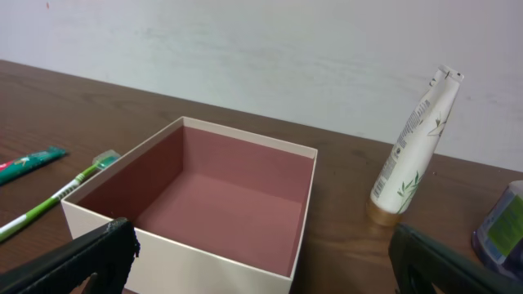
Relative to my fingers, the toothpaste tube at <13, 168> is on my left.
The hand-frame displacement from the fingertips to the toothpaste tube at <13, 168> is 31.8 cm left, 9.6 cm down and 22.1 cm forward.
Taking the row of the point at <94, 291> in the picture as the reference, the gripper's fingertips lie above it.
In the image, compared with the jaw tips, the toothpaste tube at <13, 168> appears higher.
